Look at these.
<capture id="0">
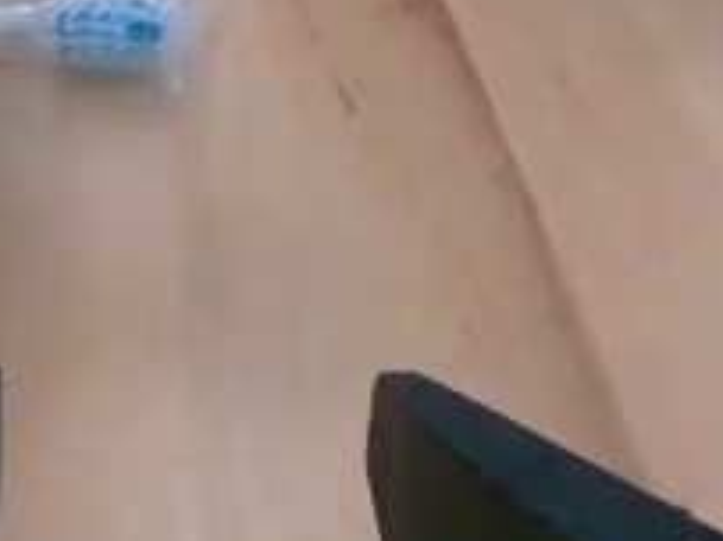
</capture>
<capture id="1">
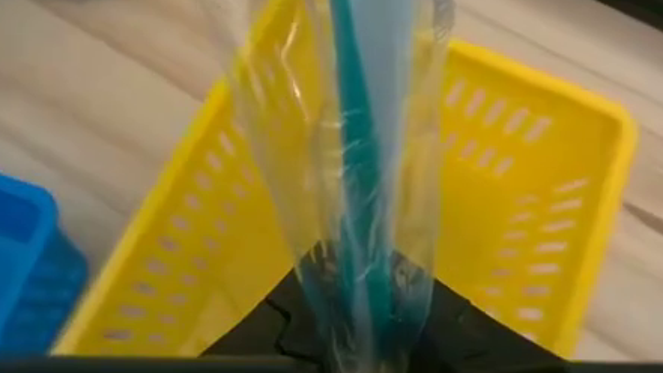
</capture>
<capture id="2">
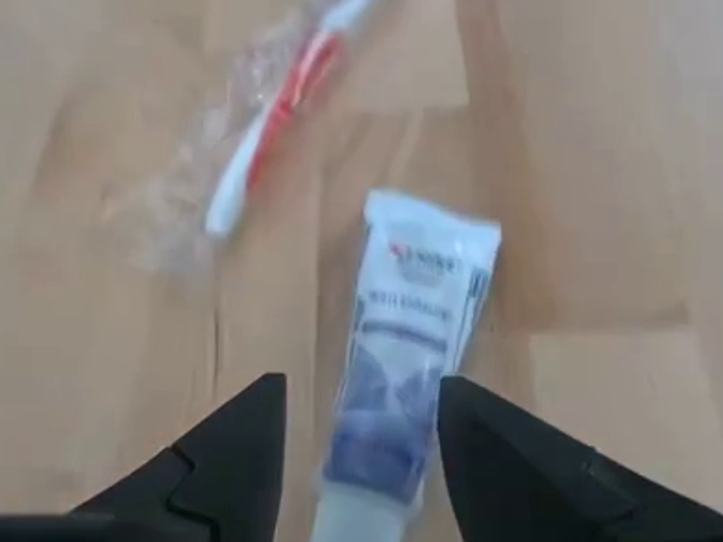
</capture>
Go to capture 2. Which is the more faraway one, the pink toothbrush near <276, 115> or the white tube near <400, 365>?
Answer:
The pink toothbrush
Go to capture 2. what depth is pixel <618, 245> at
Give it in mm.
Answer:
Approximately 163 millimetres
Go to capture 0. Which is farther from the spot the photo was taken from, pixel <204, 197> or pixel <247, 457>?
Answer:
Pixel <204, 197>
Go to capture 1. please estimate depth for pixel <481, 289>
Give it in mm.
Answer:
Approximately 173 millimetres
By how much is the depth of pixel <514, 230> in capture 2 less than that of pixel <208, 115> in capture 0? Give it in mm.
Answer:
111 millimetres
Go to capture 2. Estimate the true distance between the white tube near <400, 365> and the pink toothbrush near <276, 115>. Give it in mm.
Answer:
Approximately 97 millimetres
